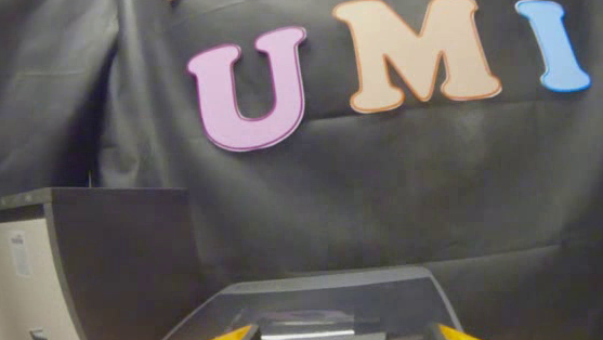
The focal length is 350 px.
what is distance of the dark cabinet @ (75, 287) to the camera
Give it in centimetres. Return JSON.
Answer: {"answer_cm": 27.7}
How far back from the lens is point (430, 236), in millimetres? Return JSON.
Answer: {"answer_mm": 677}
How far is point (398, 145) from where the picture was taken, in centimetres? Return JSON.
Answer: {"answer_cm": 69.1}
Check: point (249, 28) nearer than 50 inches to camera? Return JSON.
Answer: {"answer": true}
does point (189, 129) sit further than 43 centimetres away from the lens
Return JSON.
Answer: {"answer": true}
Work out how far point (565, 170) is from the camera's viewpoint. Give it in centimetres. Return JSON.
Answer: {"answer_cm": 63.0}
